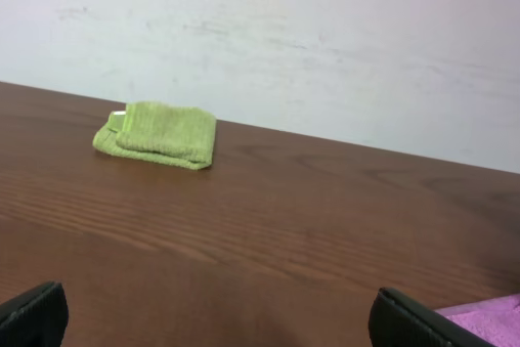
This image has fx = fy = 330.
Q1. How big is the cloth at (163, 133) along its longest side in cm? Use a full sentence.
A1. Based on the photo, the length of the cloth at (163, 133) is estimated at 16.0cm.

